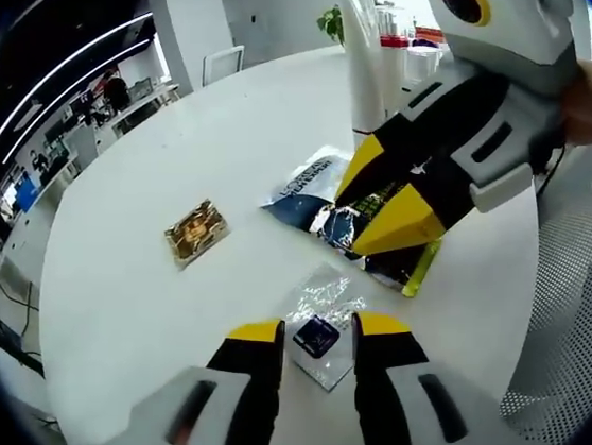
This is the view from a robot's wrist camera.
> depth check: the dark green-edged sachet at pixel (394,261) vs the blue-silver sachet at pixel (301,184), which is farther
blue-silver sachet
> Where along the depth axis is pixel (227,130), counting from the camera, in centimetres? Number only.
37.2
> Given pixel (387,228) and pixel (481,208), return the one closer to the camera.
pixel (481,208)
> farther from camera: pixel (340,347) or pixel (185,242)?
pixel (185,242)
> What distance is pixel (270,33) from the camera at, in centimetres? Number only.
229.5
